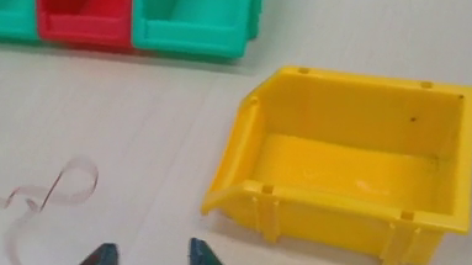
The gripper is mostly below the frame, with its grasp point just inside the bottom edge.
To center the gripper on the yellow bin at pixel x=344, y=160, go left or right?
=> That's right.
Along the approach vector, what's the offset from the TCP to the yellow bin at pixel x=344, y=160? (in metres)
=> Estimated 0.201 m.
